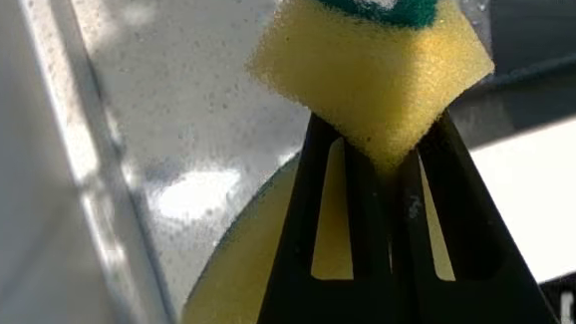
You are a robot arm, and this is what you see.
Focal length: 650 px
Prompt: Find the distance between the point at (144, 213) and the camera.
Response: 40.8 centimeters

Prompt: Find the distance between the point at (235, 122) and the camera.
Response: 40.4 centimeters

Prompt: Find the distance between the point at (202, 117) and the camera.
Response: 40.3 centimeters

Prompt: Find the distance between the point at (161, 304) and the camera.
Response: 41.0 centimeters

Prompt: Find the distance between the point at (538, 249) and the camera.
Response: 41.7 centimeters

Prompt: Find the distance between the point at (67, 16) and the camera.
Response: 38.8 centimeters

